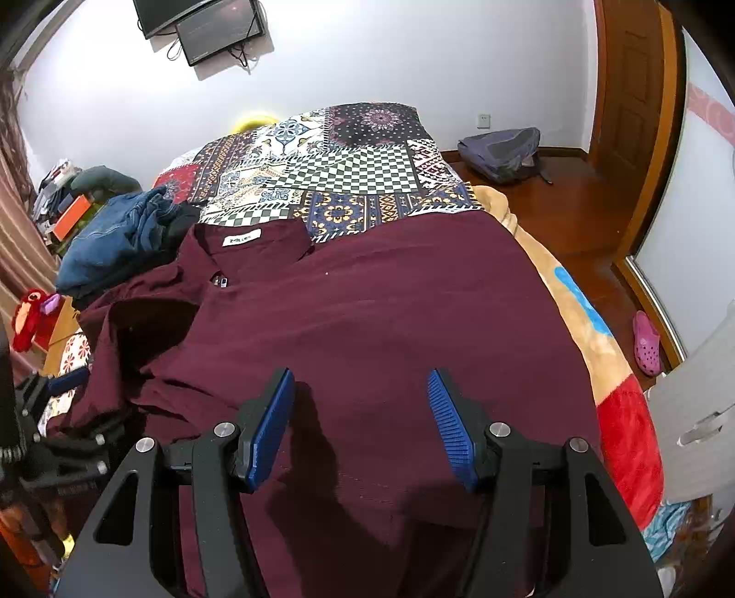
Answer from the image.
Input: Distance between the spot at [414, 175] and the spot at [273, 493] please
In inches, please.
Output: 20.6 inches
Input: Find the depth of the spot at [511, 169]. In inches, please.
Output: 44.7 inches
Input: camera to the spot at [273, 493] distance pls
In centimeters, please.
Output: 10.7 centimeters
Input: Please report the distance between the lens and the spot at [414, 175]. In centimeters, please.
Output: 48.6 centimeters
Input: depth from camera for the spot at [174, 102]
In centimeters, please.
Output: 95.9 centimeters
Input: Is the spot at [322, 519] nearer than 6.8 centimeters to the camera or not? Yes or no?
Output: no
